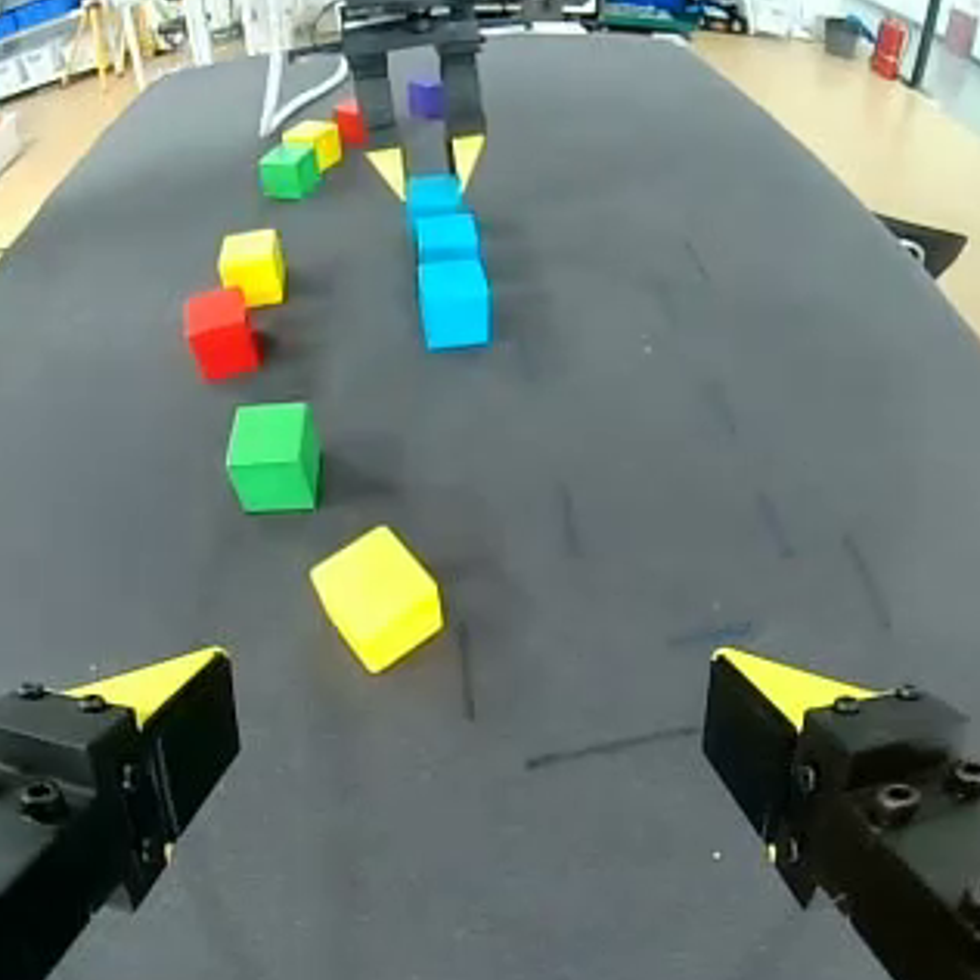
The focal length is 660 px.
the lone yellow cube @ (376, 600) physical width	0.033 m
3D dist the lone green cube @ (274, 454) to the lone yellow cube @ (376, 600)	0.073 m
